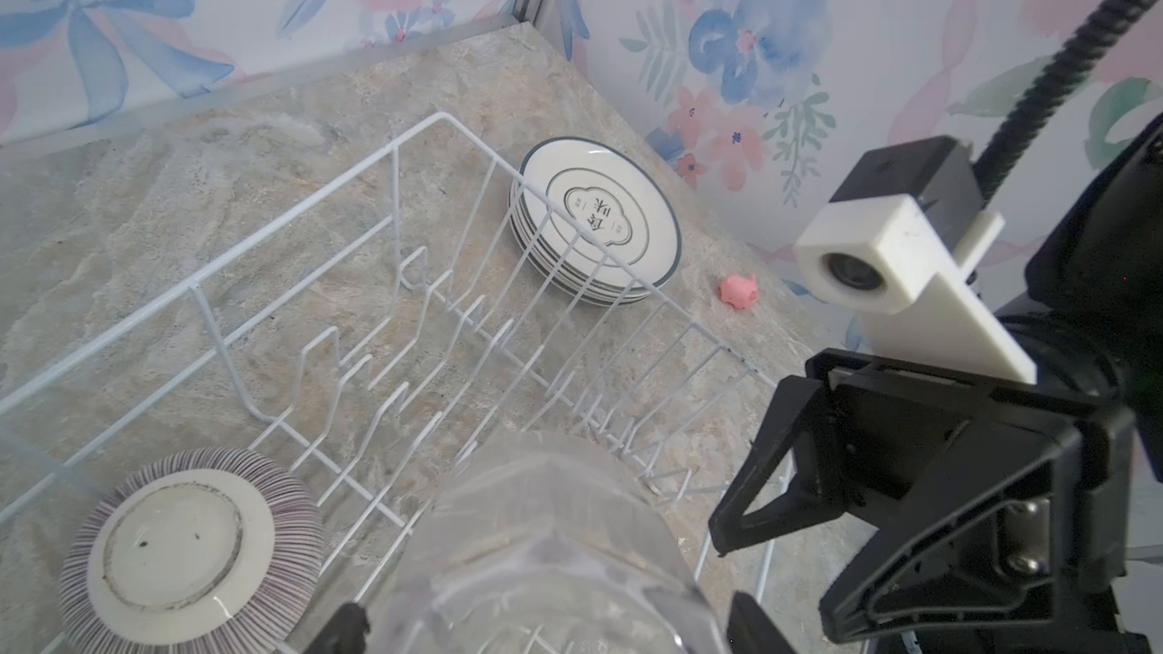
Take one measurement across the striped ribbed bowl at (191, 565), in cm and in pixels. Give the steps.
Real size ≈ 10.0 cm
Edge pixels: (112, 492), (271, 651)
Apparent size = √((271 − 112)² + (651 − 492)²) = 225 px
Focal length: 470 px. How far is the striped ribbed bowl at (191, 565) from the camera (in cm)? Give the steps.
Depth = focal length × real size ÷ apparent size = 470 × 10.0 ÷ 225 = 20.9 cm
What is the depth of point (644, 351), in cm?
46.4
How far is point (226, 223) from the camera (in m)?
0.359
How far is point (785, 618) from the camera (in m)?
0.394
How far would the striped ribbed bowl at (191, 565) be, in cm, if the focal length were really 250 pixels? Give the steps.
Depth = focal length × real size ÷ apparent size = 250 × 10.0 ÷ 225 = 11.1 cm
